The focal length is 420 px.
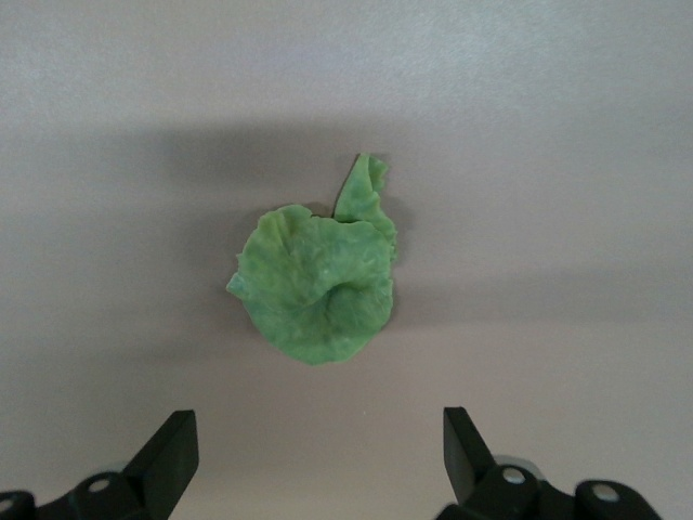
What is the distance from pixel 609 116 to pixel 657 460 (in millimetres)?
252

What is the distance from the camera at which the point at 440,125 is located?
0.223 metres

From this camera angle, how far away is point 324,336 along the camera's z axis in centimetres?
26.8

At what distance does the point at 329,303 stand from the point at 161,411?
15.3cm

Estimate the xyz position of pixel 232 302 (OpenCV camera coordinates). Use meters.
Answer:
(-0.074, 0.026, 0.266)

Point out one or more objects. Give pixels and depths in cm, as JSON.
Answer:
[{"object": "lettuce", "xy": [321, 273], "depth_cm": 23.5}]

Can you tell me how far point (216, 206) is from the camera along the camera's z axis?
0.800 feet

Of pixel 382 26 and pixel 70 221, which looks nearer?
pixel 382 26

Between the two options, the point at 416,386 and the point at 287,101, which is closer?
the point at 287,101

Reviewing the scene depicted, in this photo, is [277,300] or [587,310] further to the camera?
[587,310]

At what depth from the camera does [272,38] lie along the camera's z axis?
21.0cm

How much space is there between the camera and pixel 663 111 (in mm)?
216

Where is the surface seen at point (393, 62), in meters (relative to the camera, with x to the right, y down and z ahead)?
(0.023, -0.102, 0.212)

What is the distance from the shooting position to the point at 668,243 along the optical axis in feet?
0.795

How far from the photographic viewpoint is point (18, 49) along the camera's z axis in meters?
0.216

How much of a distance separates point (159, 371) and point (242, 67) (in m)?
0.204

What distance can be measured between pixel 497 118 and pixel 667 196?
10.8cm

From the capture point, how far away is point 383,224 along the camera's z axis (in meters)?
0.237
